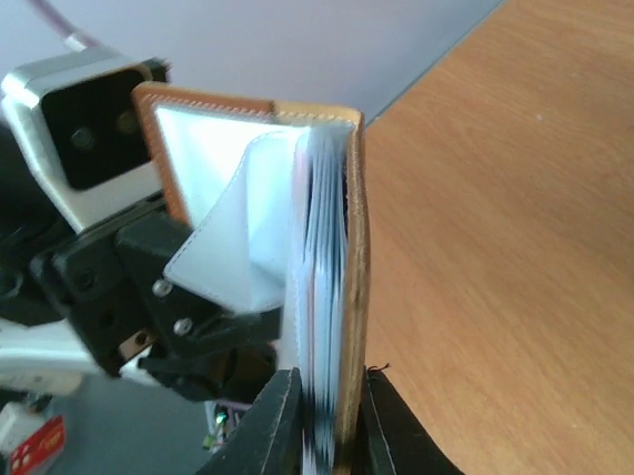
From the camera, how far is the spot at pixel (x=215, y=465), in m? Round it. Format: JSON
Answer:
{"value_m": 0.06}
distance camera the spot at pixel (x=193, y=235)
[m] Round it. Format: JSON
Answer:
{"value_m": 0.14}
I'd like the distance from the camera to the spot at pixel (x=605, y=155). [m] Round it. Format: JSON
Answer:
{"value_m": 0.40}
